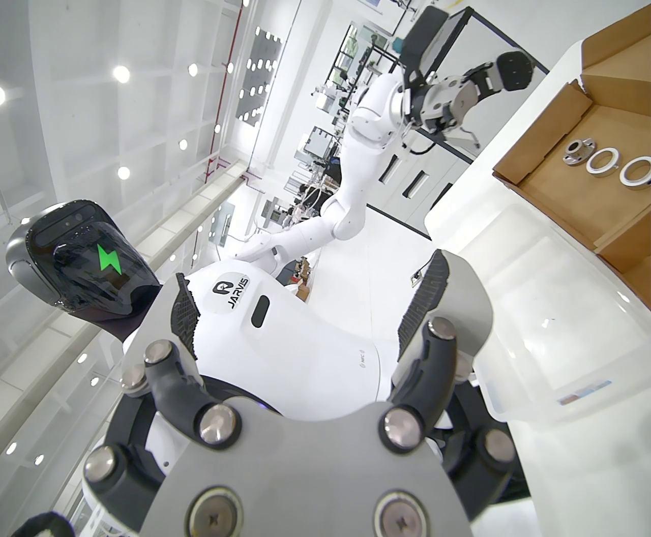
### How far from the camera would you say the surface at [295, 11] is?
416.4cm.

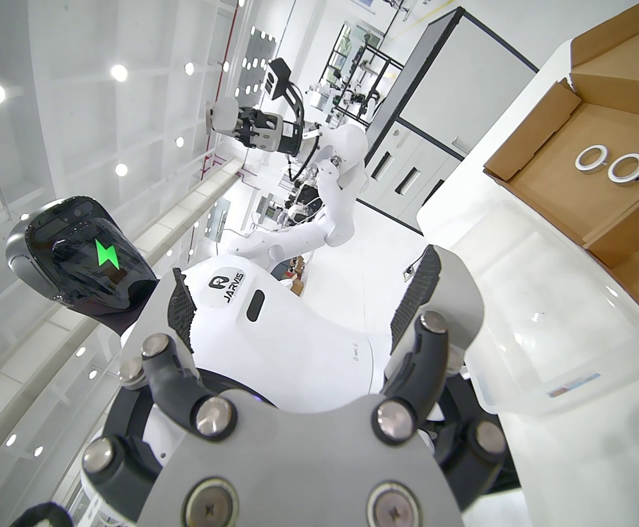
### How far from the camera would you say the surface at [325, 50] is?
436.8cm.

